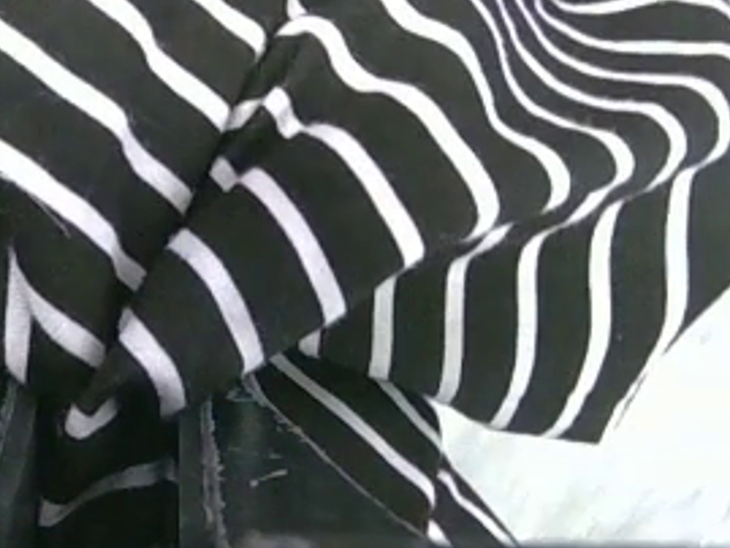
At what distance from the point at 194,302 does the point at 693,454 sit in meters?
0.436

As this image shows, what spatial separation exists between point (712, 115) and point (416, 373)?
0.170ft

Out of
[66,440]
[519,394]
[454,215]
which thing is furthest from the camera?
[519,394]

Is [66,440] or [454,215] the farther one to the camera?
[454,215]

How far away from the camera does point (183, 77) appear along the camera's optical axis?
0.119m

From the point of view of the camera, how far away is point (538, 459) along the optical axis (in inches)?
18.40

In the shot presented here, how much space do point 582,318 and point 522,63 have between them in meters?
0.035

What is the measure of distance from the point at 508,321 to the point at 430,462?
0.024 m

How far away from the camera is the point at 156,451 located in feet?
0.357

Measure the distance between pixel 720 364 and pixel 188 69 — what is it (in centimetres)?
43.7

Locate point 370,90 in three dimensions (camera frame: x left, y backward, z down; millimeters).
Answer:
(0, -129, -22)

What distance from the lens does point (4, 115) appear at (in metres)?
0.107

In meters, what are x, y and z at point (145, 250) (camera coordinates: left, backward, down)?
(0.024, -0.113, -0.002)

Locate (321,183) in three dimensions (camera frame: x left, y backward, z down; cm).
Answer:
(0.5, -12.2, -1.0)

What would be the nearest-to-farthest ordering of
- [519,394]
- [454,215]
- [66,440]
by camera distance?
[66,440], [454,215], [519,394]

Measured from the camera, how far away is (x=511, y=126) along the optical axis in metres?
0.137

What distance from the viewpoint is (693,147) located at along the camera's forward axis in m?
0.148

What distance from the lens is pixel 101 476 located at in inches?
4.23

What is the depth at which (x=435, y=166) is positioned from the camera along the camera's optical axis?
129mm

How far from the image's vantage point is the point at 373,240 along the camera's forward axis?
0.123 metres

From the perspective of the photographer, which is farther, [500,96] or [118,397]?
[500,96]

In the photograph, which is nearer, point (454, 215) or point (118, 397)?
point (118, 397)

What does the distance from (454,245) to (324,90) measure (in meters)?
0.025
